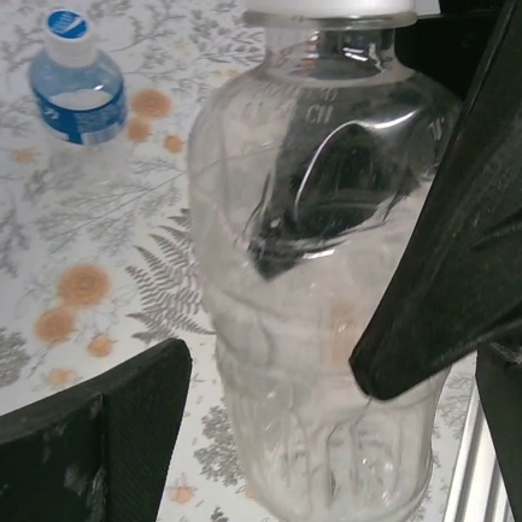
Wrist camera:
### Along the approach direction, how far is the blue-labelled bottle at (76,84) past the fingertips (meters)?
0.242 m.

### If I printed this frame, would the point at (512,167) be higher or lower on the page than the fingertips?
Higher.

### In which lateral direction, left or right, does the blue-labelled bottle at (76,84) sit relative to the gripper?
Left.

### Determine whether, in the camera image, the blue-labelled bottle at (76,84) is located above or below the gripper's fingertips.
Above.

